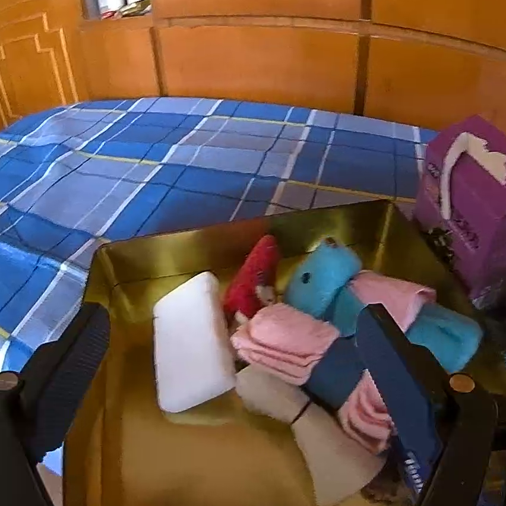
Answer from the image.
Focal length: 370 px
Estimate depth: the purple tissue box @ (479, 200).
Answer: 21 cm
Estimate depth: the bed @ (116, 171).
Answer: 51 cm
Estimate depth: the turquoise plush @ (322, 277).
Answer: 25 cm
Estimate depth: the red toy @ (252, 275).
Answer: 28 cm
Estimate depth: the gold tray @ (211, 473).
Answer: 20 cm
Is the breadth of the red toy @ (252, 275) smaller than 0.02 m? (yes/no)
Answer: No
